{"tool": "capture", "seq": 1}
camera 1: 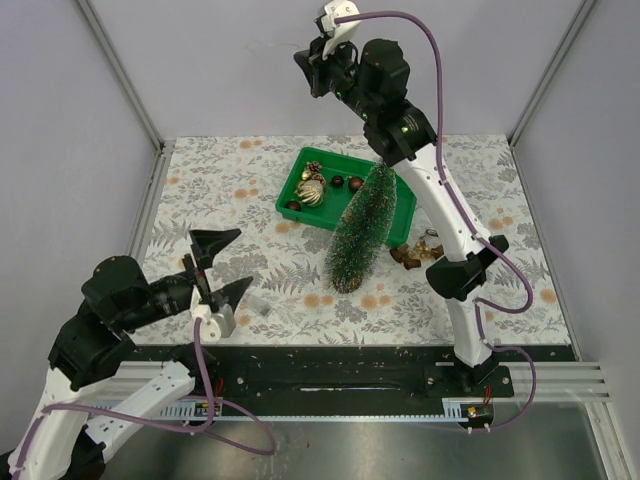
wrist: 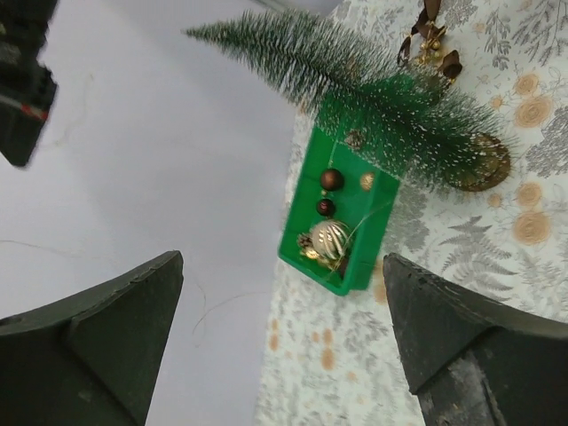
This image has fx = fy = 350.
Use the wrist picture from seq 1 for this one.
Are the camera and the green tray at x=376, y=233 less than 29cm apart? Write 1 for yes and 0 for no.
0
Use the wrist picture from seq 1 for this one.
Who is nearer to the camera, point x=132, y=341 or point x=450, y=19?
point x=132, y=341
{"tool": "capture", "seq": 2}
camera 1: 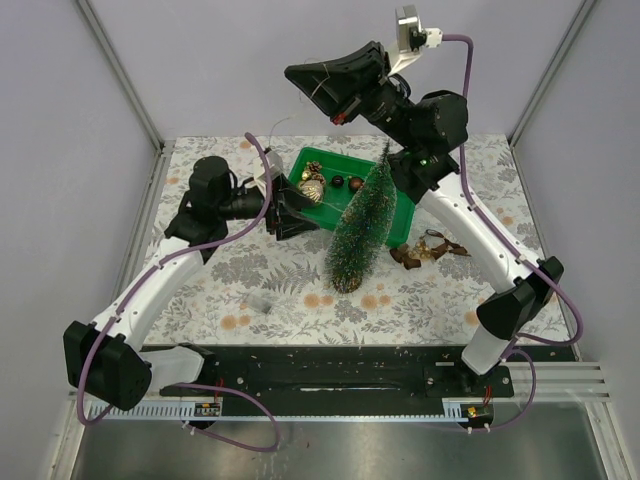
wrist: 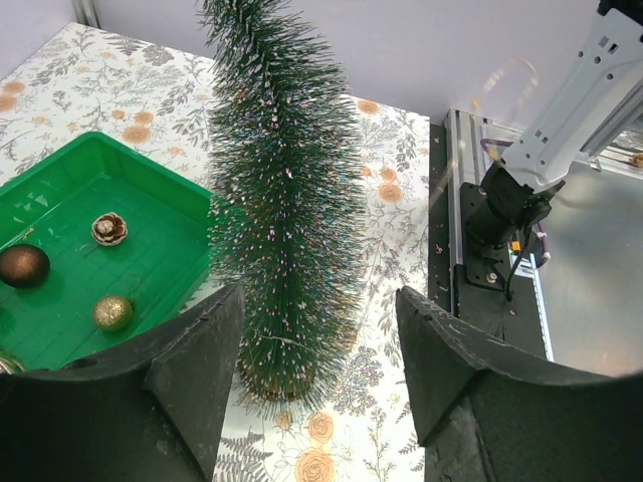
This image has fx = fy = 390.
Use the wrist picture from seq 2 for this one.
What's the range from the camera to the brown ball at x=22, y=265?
40.6cm
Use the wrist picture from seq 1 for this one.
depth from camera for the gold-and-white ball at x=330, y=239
61.3cm
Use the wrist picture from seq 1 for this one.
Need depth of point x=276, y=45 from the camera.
35.4cm
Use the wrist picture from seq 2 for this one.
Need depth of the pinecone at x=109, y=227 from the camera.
45.6cm
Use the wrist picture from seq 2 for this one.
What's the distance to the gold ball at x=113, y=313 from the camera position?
40.2cm
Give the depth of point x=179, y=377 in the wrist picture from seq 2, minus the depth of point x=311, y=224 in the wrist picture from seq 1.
-69.3cm
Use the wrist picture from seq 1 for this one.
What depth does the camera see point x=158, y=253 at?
73.5cm
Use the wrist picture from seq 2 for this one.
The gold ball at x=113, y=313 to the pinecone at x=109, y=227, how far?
11.2cm
